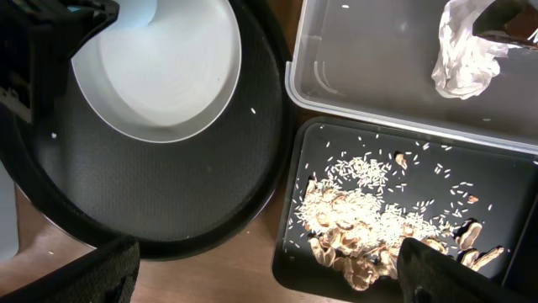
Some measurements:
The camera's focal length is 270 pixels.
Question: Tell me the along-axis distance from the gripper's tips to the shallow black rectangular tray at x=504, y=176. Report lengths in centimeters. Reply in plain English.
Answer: The approach depth from the fingertips to the shallow black rectangular tray at x=504, y=176 is about 17.6 centimeters.

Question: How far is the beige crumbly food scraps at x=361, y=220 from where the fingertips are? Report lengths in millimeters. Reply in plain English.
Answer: The beige crumbly food scraps at x=361, y=220 is located 239 millimeters from the end effector's fingertips.

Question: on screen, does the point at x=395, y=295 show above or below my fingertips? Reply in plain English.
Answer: The point at x=395, y=295 appears below the fingertips in the picture.

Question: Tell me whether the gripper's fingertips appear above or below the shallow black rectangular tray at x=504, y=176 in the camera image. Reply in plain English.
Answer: In the camera image, the gripper's fingertips are below the shallow black rectangular tray at x=504, y=176.

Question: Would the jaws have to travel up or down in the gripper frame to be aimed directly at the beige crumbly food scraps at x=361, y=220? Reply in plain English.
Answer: For pointing at the beige crumbly food scraps at x=361, y=220, the required vertical shift in the tool frame is down.

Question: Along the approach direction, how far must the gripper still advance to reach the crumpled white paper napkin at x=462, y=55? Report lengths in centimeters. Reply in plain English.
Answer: Moving straight along its axis, the tool tip reaches the level of the crumpled white paper napkin at x=462, y=55 after 16.7 centimeters.

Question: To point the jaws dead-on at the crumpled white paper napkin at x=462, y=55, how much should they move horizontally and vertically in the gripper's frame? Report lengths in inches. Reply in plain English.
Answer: The sideways and vertical offset from the gripper's axis to the crumpled white paper napkin at x=462, y=55 is 6.4 inches to the right and 2.0 inches up.

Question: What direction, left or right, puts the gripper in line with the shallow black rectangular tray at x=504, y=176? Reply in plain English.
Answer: From the hand's current position, the shallow black rectangular tray at x=504, y=176 is to the right.

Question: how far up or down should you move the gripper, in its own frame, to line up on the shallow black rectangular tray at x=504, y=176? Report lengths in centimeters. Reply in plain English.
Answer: For the arm to point straight at the shallow black rectangular tray at x=504, y=176, its up/down shift in gripper coordinates is 7.1 centimeters down.

